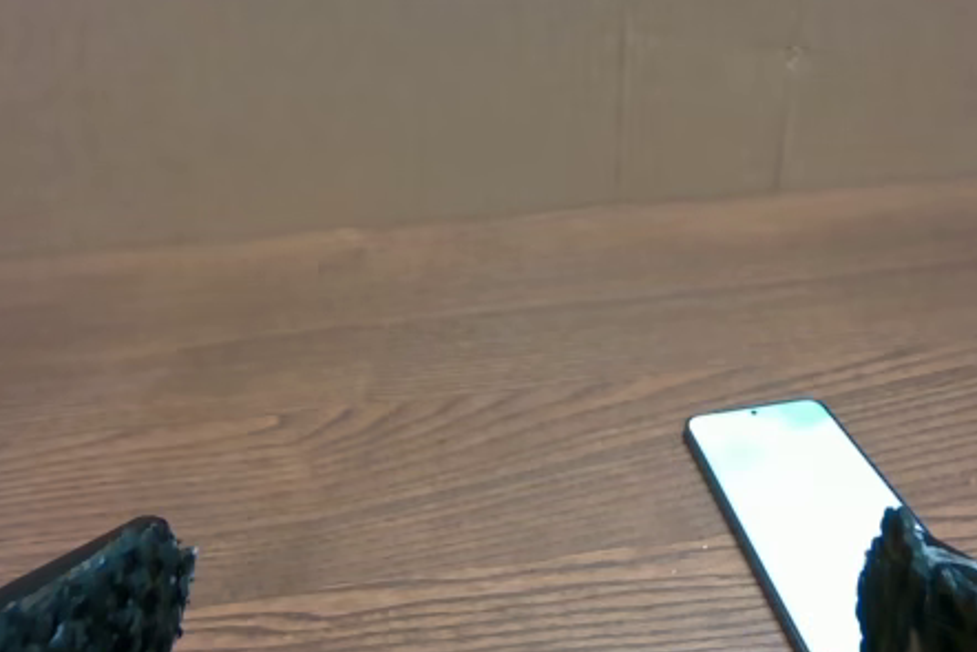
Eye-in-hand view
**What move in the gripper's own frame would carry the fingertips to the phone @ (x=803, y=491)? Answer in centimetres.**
right: 12.2; down: 14.5; forward: 18.1

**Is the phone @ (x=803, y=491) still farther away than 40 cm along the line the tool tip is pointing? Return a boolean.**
False

